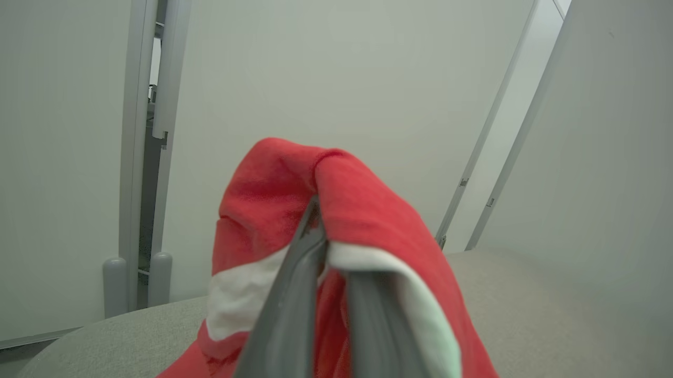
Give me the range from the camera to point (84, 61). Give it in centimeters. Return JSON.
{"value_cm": 35.9}

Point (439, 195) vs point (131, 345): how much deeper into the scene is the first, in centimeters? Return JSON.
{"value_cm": 82.7}

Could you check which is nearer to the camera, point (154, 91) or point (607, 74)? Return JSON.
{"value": "point (154, 91)"}

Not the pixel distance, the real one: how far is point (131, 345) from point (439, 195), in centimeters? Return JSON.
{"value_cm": 106.3}

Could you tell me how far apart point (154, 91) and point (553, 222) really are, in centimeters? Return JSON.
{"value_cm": 115.8}

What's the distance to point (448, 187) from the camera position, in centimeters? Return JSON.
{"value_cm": 110.5}

